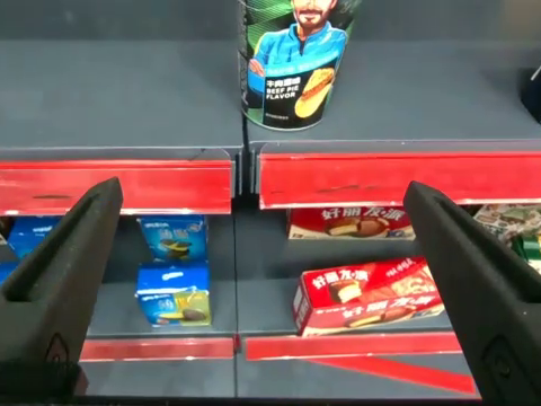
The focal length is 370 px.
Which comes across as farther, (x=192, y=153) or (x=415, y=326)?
(x=415, y=326)

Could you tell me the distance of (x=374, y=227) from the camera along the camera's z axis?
683 millimetres

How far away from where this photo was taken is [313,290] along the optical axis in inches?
21.03

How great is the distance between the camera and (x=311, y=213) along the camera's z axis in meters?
0.642

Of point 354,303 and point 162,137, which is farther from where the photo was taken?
point 354,303

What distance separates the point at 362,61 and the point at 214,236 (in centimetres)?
42.6

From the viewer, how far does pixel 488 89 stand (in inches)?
12.93

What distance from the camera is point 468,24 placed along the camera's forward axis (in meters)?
0.389

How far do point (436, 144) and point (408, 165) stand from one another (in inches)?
1.05

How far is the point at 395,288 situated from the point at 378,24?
35.4 cm

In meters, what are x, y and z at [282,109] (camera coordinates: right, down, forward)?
(0.008, -0.069, 0.273)

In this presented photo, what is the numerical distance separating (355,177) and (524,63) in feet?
0.685

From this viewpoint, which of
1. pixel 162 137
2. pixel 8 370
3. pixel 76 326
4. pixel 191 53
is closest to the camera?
pixel 8 370

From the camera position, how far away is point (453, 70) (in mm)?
342

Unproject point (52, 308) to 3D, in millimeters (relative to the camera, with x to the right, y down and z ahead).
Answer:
(-45, 22, 72)

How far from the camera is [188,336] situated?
553 mm

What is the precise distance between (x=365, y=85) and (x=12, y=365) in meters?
0.321

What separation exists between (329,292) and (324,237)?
0.171 metres

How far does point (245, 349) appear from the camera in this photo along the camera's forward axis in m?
0.584

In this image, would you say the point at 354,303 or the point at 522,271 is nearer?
the point at 522,271

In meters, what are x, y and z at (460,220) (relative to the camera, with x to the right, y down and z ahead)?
(0.052, 0.005, 0.106)

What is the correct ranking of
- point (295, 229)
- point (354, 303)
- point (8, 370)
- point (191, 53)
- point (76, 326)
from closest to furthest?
point (8, 370)
point (76, 326)
point (191, 53)
point (354, 303)
point (295, 229)

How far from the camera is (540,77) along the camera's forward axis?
0.989ft
